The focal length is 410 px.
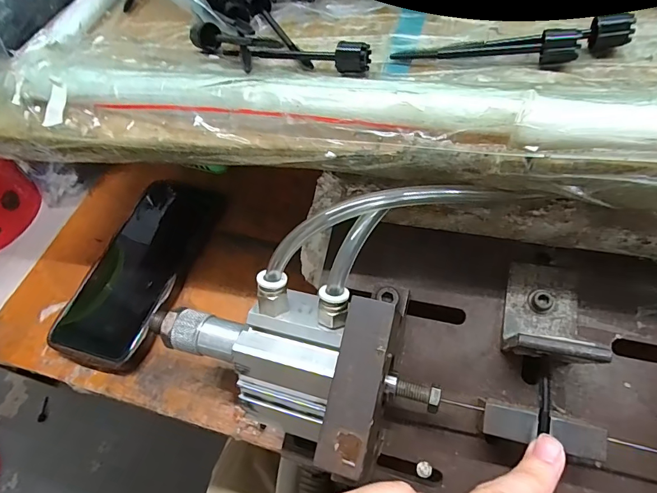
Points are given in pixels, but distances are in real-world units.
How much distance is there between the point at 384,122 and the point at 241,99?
2.86 inches

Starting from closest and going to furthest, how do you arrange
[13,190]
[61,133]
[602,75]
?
[602,75] → [61,133] → [13,190]

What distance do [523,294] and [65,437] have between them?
1174 millimetres

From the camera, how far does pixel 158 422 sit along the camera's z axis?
101.5 cm

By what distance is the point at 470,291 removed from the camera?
235 millimetres

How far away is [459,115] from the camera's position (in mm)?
171

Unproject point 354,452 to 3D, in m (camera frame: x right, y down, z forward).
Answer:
(0.010, 0.081, 0.162)

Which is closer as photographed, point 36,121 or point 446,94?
point 446,94

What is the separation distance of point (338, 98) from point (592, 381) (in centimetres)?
18.9

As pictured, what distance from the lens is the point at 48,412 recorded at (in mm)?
1045

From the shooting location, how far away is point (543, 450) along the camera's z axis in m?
0.173

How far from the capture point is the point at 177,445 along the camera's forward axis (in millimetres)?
1013

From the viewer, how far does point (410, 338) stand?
0.771 ft

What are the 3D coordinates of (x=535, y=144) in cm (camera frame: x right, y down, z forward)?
(8.4, -4.1, 16.6)

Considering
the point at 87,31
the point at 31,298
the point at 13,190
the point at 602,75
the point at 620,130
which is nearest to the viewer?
the point at 620,130

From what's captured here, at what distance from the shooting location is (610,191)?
0.550ft

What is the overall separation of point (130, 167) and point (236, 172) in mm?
116

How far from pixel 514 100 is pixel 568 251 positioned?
0.351 ft

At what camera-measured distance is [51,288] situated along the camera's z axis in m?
0.348

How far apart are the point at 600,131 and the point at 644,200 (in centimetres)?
3.5

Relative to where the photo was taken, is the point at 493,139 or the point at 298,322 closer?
the point at 493,139

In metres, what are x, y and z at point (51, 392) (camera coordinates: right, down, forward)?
(-0.719, 0.380, 1.067)

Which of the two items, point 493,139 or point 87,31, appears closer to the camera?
point 493,139
